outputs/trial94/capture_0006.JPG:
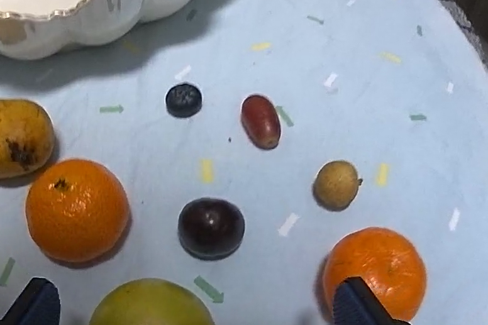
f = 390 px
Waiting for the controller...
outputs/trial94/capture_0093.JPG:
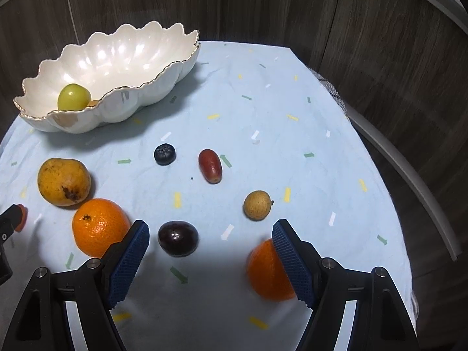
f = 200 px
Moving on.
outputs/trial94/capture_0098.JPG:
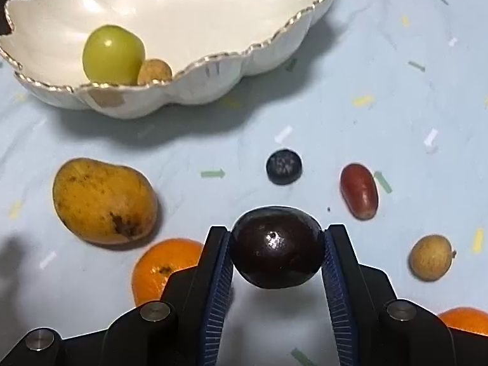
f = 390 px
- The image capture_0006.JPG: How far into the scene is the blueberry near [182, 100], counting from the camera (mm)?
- Roughly 216 mm from the viewpoint.
